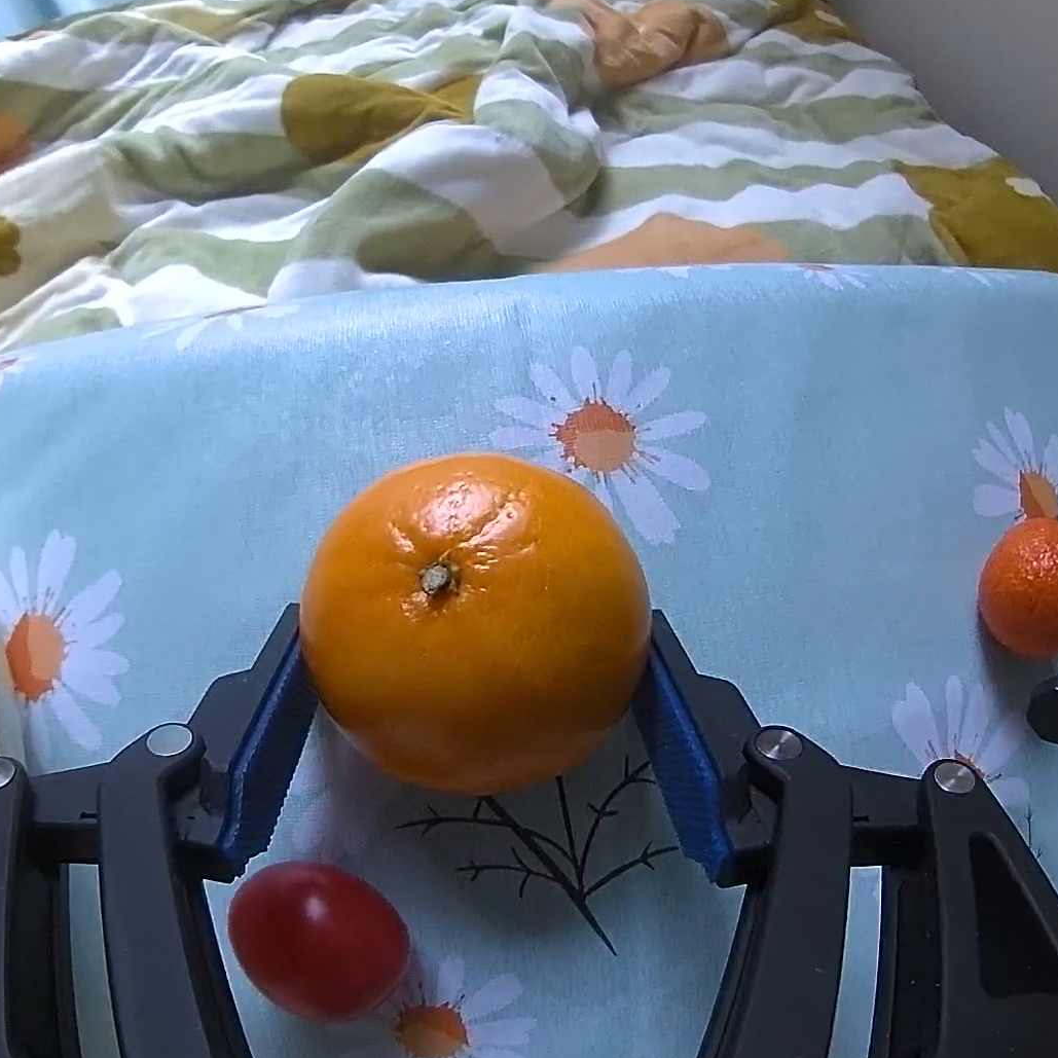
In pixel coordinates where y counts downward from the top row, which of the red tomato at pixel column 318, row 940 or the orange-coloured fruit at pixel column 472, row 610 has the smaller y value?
the orange-coloured fruit

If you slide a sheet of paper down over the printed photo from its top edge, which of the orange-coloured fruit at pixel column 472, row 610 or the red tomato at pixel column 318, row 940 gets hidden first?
the orange-coloured fruit

